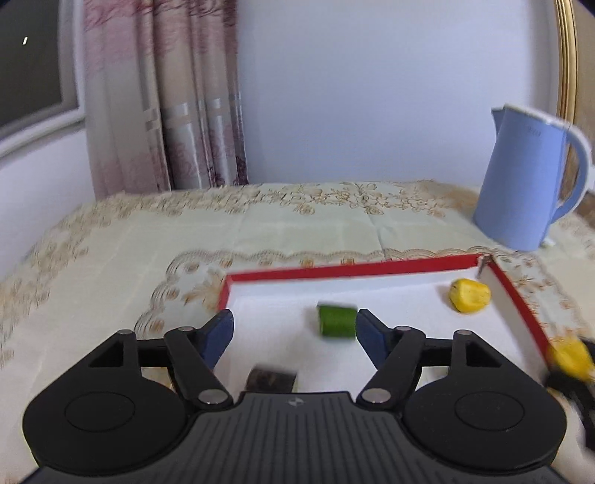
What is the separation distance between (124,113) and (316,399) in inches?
33.92

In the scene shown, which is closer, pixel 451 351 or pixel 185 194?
pixel 451 351

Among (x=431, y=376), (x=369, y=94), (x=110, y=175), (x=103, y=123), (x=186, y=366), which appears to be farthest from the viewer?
(x=369, y=94)

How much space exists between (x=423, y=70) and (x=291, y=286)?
3.483 ft

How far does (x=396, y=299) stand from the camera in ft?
0.948

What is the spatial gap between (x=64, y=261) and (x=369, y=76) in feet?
3.753

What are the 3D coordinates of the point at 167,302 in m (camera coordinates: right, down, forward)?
(-0.150, 0.065, 0.298)

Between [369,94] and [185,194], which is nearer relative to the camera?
[185,194]

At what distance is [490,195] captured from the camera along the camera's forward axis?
0.385 m

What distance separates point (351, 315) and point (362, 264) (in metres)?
0.074

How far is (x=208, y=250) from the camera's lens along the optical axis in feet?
1.253

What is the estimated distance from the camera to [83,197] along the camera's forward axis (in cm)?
72.7

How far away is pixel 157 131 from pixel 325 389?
83.0 centimetres

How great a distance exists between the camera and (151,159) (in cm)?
73.3

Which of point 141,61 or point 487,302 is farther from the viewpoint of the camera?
point 141,61

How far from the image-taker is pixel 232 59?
97.1 cm

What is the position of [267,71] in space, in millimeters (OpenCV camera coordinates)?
(-121, -756, 1021)

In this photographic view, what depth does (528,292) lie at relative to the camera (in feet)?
0.917

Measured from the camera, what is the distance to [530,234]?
346 millimetres

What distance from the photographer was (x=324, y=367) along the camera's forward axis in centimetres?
22.7

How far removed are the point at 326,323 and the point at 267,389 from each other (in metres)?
0.078

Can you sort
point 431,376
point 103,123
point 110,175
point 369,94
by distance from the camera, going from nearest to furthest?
point 431,376, point 103,123, point 110,175, point 369,94

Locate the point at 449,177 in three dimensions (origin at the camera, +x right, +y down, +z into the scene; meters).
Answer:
(0.676, -0.308, 1.062)
